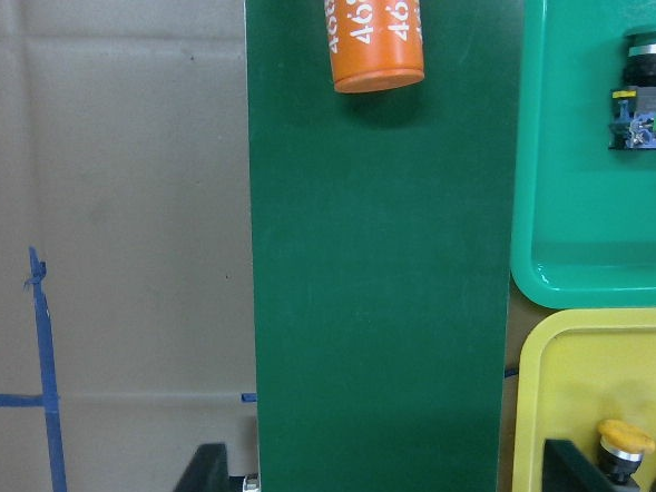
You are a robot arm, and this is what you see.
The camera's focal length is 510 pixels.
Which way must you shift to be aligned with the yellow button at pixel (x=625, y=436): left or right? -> right
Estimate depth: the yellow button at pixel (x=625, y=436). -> 0.372 m
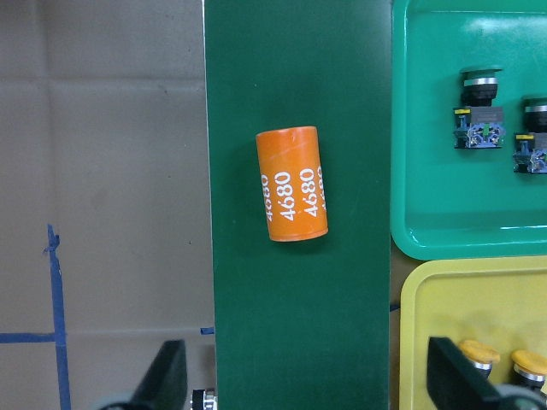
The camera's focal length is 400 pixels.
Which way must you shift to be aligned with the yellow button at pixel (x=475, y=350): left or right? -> right
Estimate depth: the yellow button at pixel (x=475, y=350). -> 0.400 m
